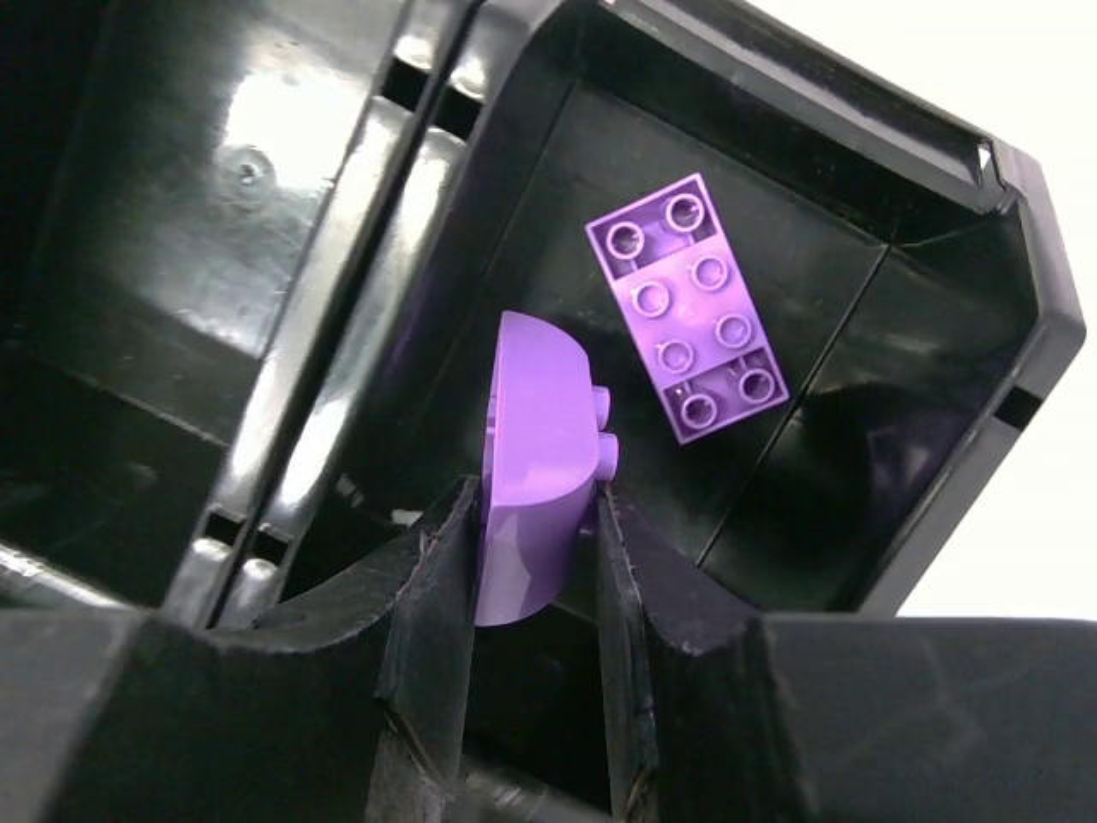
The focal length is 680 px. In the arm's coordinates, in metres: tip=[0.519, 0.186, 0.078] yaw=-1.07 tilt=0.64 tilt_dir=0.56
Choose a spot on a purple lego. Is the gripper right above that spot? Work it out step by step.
Purple lego: pixel (664, 249)
Going straight down, the gripper lands at: (537, 491)
Gap right in the picture ≈ 0.031 m
Gap up in the picture ≈ 0.052 m
Picture right, in the arm's axes = (cos(yaw), sin(yaw)) = (cos(-1.07), sin(-1.07)) = (0.480, -0.877)
Picture up, in the arm's axes = (-sin(yaw), cos(yaw)) = (0.877, 0.480)
Move = gap right * picture right + gap up * picture up = 0.031 * (0.480, -0.877) + 0.052 * (0.877, 0.480) = (0.060, -0.002) m
Goal = tip + move = (0.519, 0.186) + (0.060, -0.002) = (0.579, 0.184) m
Distance to move = sqrt(0.060^2 + (-0.002)^2) = 0.060 m
Lined up (within 0.02 m)? 0.060 >= 0.02, so no
